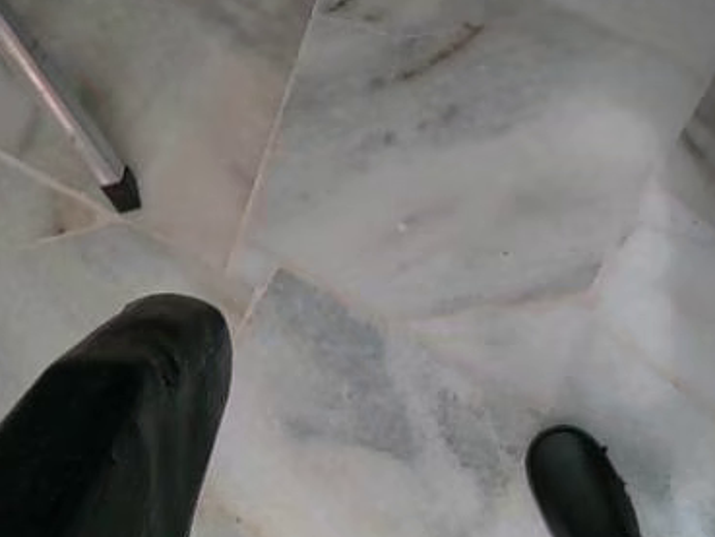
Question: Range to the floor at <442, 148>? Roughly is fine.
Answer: 0.67 m

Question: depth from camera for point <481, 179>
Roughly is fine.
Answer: 0.67 m

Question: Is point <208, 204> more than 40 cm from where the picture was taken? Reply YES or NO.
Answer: YES

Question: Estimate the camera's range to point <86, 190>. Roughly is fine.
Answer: 0.72 m

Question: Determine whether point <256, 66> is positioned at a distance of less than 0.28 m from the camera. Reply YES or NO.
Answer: NO

